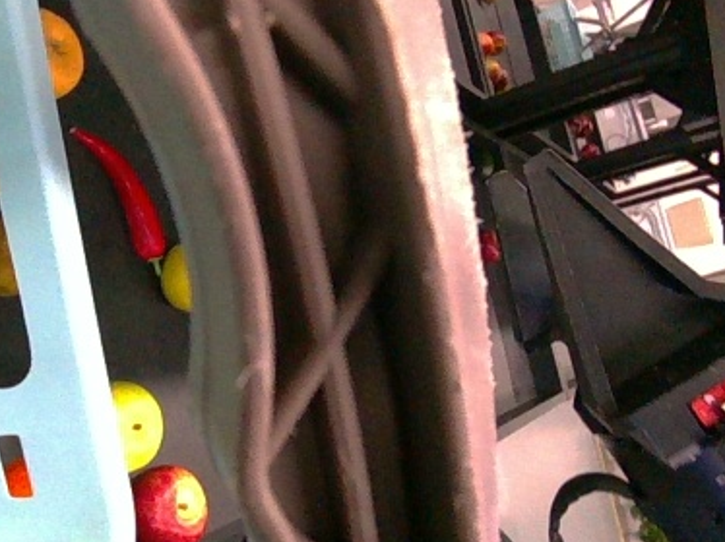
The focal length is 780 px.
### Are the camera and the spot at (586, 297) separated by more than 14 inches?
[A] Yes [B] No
B

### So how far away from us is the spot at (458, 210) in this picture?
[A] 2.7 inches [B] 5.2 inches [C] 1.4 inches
A

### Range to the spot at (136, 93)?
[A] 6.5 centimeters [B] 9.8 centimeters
A

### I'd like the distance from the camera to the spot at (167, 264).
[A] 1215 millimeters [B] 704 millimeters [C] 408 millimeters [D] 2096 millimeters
B

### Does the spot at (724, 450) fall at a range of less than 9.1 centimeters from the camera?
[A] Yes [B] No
B

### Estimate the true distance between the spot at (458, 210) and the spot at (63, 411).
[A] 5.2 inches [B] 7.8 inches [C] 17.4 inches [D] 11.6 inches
B

